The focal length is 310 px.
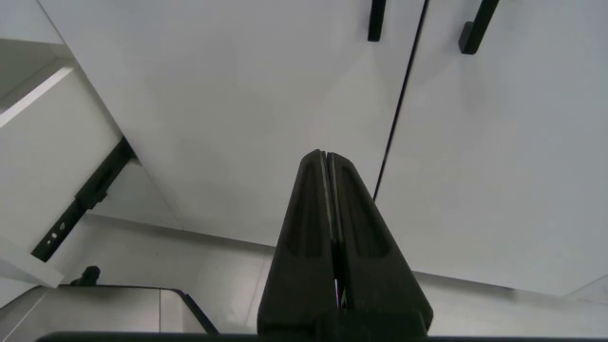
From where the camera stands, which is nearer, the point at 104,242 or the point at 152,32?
the point at 152,32

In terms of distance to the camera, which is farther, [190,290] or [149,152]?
[190,290]

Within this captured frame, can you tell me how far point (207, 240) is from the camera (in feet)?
2.644

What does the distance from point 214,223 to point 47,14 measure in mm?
468

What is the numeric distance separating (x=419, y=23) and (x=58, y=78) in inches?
17.57

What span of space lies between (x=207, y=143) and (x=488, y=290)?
711 millimetres

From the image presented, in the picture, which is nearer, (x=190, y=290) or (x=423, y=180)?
(x=423, y=180)

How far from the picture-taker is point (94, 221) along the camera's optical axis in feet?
2.797

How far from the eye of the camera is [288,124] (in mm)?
425

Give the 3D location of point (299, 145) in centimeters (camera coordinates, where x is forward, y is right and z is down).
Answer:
(45.4, -0.3, -3.7)

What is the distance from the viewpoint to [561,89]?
0.326 metres

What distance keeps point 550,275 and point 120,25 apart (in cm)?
83.7

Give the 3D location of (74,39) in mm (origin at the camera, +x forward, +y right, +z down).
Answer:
(364, -265, -155)

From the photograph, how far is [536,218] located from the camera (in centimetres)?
50.7

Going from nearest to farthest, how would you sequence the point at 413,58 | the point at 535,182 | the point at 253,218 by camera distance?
the point at 413,58
the point at 535,182
the point at 253,218

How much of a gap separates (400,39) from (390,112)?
0.095m

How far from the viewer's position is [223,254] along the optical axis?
78.3cm

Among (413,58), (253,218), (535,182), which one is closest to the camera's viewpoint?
(413,58)

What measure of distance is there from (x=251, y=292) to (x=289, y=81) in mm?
536

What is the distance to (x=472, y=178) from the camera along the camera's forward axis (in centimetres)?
45.6

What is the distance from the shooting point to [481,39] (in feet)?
0.926

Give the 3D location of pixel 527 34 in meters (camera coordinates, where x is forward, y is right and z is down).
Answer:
(0.288, 0.210, -0.127)

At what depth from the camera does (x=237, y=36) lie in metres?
0.332
